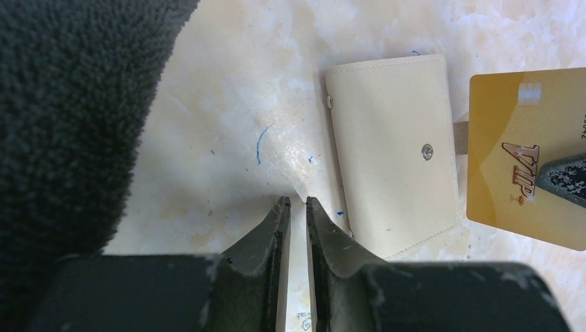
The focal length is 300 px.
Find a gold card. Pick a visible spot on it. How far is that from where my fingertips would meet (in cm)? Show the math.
Where the fingertips would meet: pixel (298, 204), depth ≈ 14.9 cm
Gold card: pixel (528, 105), depth ≈ 14.0 cm
Forward = object depth - fingertip depth = 14.0 - 14.9 = -0.9 cm
Right of the fingertips ≈ 10.9 cm
Down from the fingertips ≈ -4.8 cm
Total distance = sqrt(forward^2 + right^2 + down^2) = sqrt((-0.9)^2 + 10.9^2 + (-4.8)^2) = 11.9 cm
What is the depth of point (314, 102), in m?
0.15
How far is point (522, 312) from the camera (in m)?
0.03
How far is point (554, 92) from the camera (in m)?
0.13
